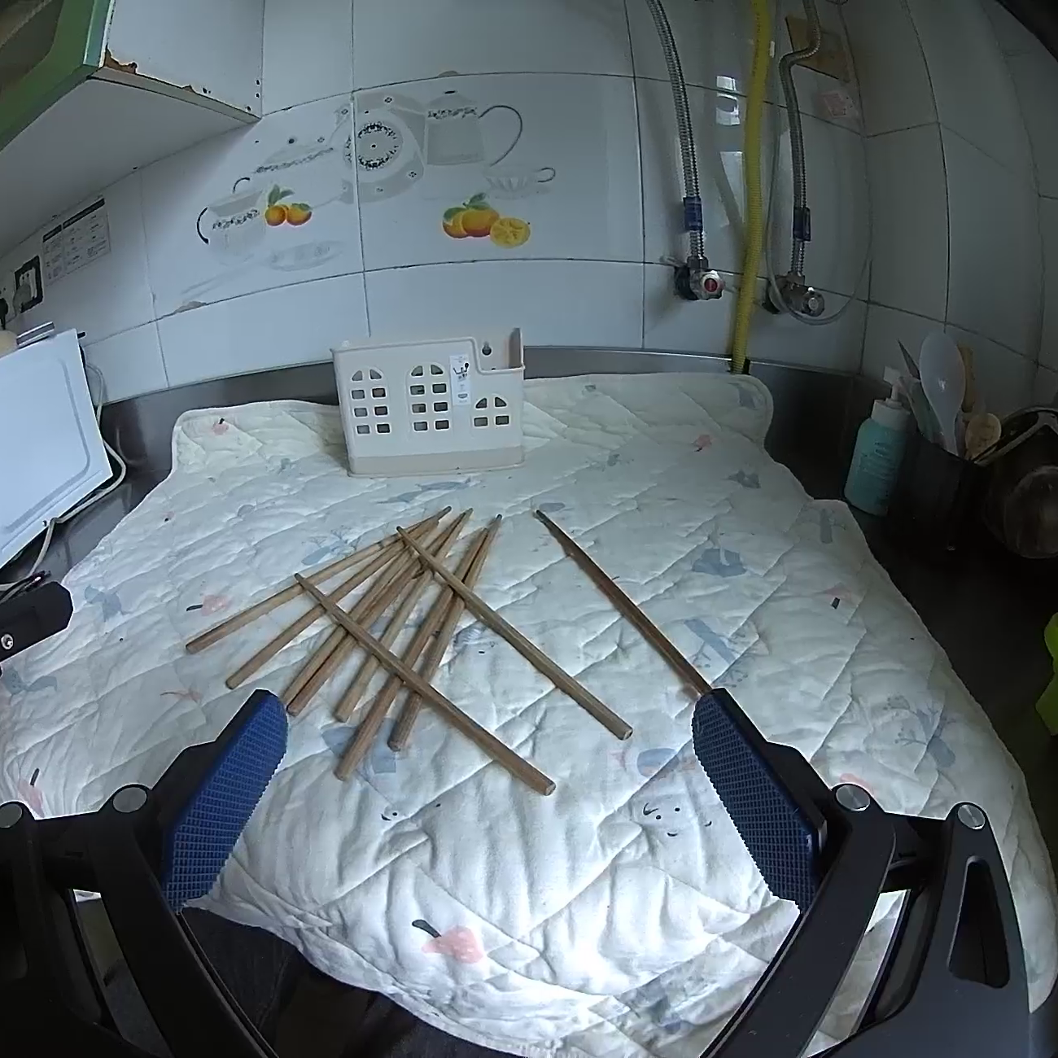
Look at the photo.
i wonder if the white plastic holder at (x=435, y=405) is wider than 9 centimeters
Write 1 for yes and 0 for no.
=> 1
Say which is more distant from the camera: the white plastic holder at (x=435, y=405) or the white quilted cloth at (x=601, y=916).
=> The white plastic holder, by depth.
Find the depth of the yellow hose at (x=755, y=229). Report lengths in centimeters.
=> Close to 42.1 centimeters.
